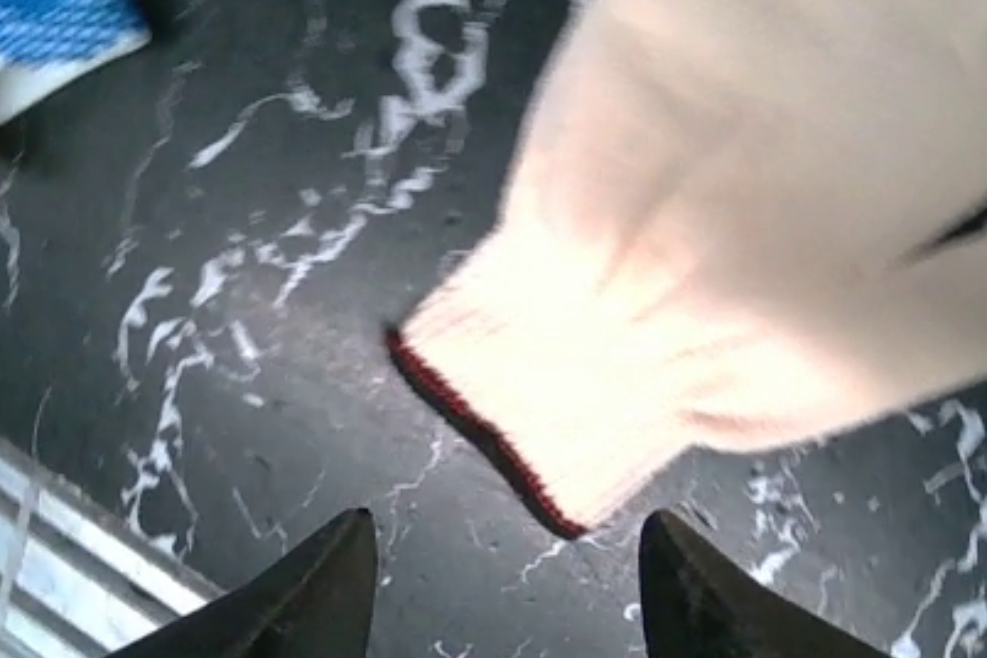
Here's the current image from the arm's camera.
Input: How wide does the cuff seen at (519, 357) measure? Give it in cm.
Output: Around 7.2 cm
Input: How far is the glove seen at (863, 15) located from the cuff seen at (519, 357)? Give it in cm.
Output: Around 11.1 cm
Input: Tell me how far into the scene the glove seen at (863, 15) sits, measured from the camera. Give it in cm.
Output: Around 20.8 cm
